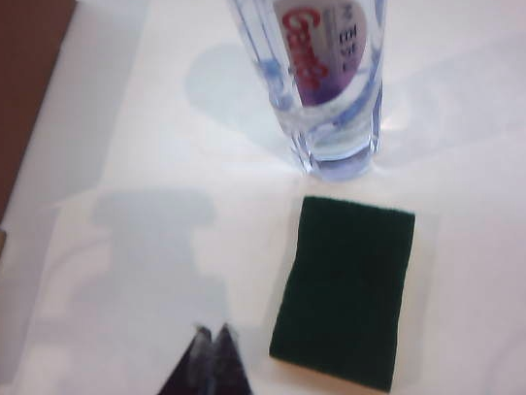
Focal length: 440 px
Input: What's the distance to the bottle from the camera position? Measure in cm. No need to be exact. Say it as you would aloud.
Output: Sixteen centimetres.
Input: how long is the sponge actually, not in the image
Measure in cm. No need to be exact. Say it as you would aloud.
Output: Ten centimetres.
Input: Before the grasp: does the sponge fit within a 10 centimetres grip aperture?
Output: Yes.
